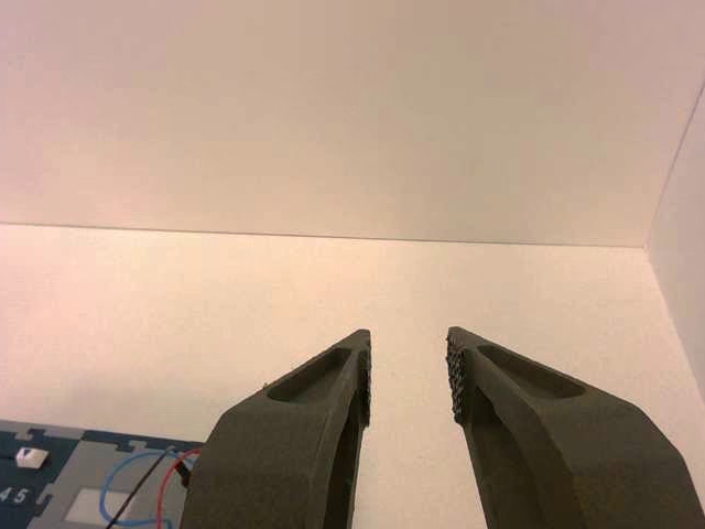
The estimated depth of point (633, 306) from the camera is 57.9 centimeters.
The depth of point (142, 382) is 57.3 centimeters.
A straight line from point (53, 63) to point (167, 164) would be 17.0 centimeters long.
